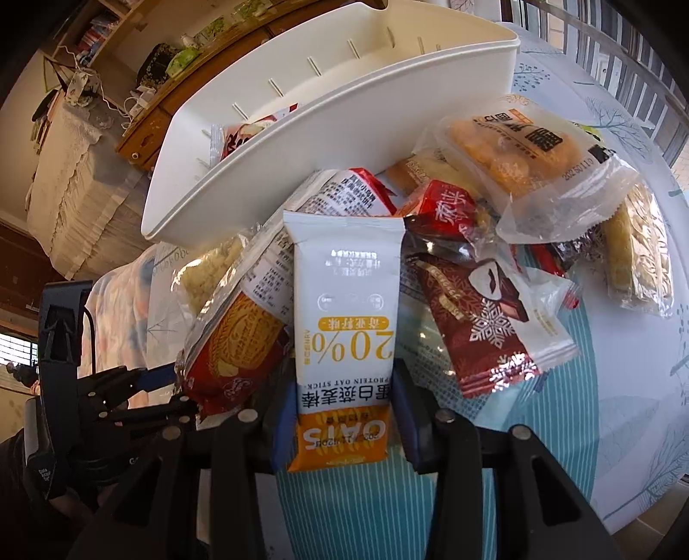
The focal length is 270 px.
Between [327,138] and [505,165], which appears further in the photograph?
[327,138]

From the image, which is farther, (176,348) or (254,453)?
(176,348)

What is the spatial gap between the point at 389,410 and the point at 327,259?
70 mm

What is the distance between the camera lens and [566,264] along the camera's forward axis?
4.47 inches

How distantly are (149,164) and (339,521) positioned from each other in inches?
54.18

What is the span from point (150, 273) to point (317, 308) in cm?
58.1

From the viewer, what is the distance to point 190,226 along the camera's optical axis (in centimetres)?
15.8

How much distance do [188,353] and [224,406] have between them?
0.037 meters

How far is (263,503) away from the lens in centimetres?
15.9

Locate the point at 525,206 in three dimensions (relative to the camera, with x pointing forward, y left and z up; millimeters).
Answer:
(87, -75, 38)

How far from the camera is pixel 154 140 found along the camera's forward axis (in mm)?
737

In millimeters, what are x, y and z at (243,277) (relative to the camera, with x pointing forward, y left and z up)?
(124, 50, 10)

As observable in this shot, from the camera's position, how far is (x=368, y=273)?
0.101 metres

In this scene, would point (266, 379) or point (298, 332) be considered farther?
point (266, 379)

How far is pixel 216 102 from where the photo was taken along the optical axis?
0.822 ft

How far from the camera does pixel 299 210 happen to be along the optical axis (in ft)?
0.419

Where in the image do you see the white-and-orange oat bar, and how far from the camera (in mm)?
[344,327], 100 mm

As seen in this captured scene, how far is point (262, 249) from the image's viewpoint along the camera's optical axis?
129 mm
